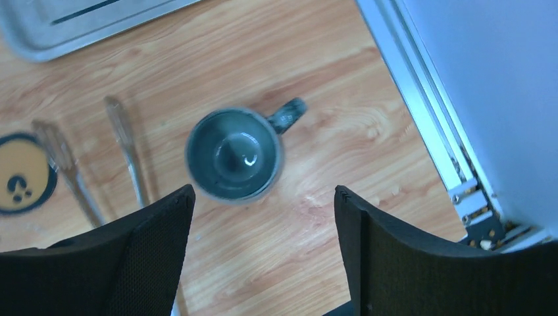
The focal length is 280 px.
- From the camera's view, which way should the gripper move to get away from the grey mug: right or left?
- Right
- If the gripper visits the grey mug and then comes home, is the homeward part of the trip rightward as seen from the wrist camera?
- Yes
